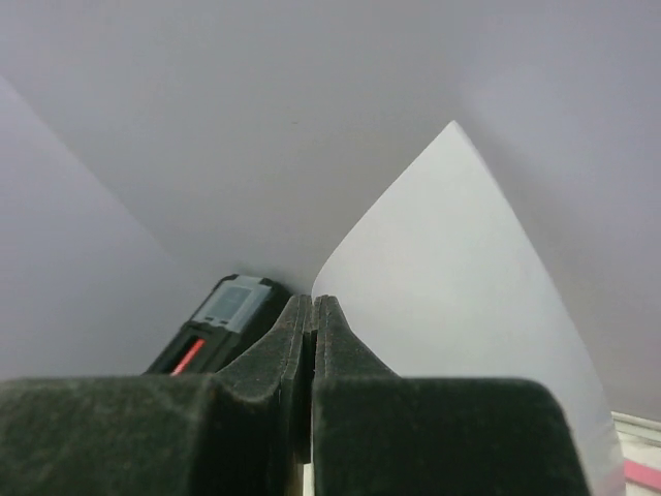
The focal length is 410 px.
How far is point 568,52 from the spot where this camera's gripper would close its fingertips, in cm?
26.7

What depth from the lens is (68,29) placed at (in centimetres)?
52.8

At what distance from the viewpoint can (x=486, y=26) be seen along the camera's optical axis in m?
0.29

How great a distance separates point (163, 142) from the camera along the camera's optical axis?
61.2 cm

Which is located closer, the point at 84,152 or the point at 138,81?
the point at 138,81

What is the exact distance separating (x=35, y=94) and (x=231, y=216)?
0.41 metres

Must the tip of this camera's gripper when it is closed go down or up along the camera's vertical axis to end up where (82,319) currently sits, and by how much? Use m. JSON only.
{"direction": "down", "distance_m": 0.121}

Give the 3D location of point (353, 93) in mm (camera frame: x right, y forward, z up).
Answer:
(20, 389, 151)

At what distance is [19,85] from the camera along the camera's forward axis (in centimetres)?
70.3

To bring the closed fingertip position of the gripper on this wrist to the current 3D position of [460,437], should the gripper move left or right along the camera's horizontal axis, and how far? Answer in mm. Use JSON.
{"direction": "right", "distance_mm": 16}

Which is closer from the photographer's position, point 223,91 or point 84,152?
point 223,91

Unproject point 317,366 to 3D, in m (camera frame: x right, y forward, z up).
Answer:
(-0.003, 0.083, -0.024)

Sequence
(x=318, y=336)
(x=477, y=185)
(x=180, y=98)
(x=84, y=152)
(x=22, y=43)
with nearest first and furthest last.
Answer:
(x=318, y=336), (x=477, y=185), (x=180, y=98), (x=22, y=43), (x=84, y=152)

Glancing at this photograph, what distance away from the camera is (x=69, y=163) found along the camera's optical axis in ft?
2.57

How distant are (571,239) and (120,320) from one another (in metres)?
0.85

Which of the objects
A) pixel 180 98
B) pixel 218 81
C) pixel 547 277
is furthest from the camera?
pixel 180 98

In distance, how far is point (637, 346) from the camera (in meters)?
0.45

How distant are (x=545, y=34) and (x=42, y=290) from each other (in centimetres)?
87.4

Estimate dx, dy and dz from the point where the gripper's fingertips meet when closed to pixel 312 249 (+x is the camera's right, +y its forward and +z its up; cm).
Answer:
(-2.6, 48.1, 2.1)

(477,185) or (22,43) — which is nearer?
(477,185)

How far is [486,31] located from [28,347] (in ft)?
2.89

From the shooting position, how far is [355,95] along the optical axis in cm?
39.1

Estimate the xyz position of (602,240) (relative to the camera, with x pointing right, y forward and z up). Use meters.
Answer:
(0.250, 0.372, 0.009)

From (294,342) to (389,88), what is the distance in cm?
32.5

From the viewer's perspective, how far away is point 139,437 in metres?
0.03

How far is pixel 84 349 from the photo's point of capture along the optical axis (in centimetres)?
81.3

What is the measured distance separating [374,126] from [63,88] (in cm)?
54.1
